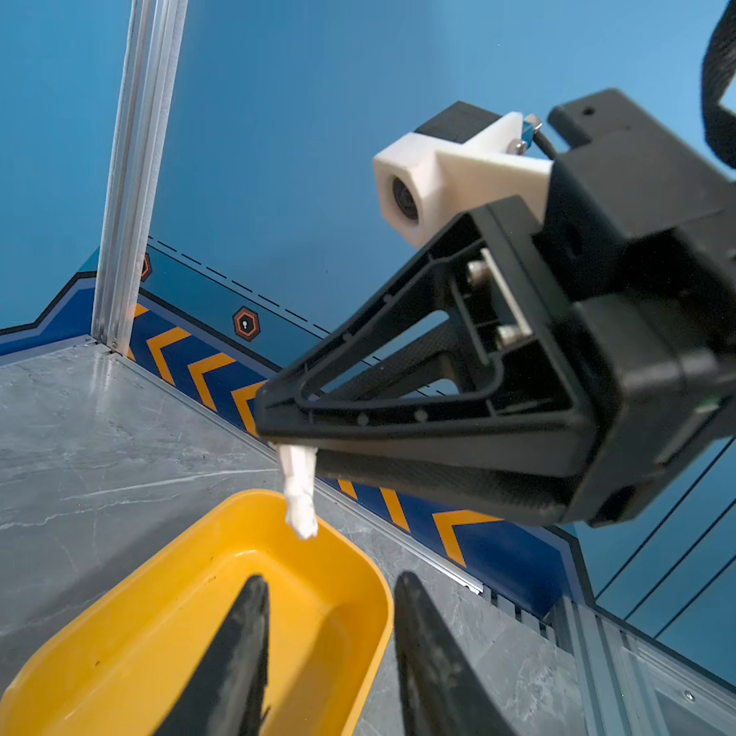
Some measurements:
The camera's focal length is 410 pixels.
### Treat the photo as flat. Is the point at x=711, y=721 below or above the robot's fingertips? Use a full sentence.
In the photo, the point at x=711, y=721 is below the robot's fingertips.

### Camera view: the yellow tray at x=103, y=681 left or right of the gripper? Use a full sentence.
The lateral correction needed for the yellow tray at x=103, y=681 is to the left.

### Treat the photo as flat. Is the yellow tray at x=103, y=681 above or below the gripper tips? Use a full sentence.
The yellow tray at x=103, y=681 appears below the gripper tips in the photo.

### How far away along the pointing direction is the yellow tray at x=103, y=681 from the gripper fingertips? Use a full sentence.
The forward offset of the yellow tray at x=103, y=681 from the gripper's fingertips along the tool axis is 95 millimetres.

